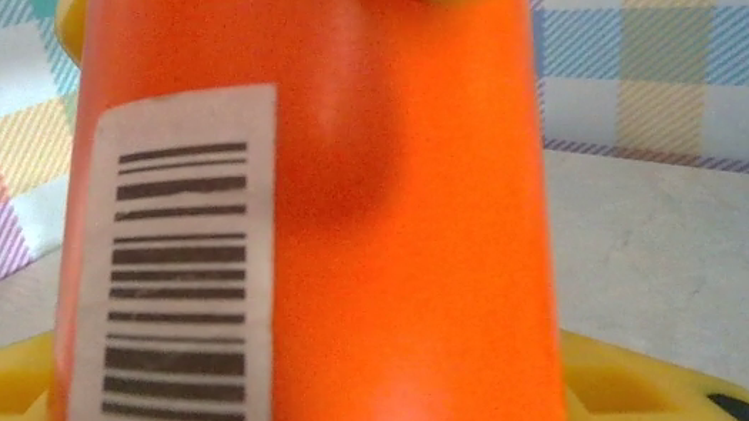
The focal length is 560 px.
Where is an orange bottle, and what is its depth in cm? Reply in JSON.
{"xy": [307, 283], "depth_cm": 4.6}
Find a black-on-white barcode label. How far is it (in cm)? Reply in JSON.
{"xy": [170, 388], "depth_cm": 4.7}
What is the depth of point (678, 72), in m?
0.64
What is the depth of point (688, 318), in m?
0.40
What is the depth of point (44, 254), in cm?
63.3
